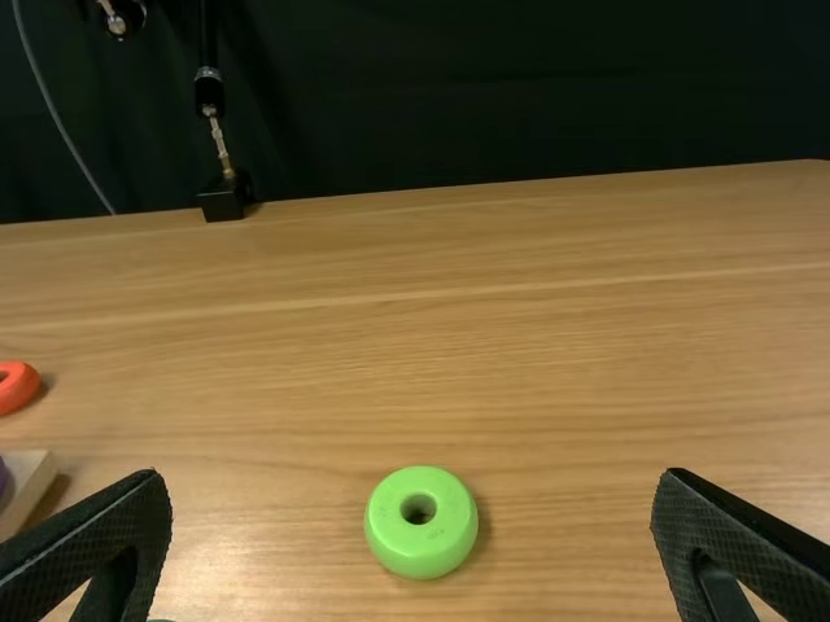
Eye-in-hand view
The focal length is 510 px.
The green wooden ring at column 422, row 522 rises 2.1 cm from the tabletop.
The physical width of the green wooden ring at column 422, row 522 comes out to 5.1 cm.
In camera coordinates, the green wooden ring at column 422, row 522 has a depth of 24.3 cm.
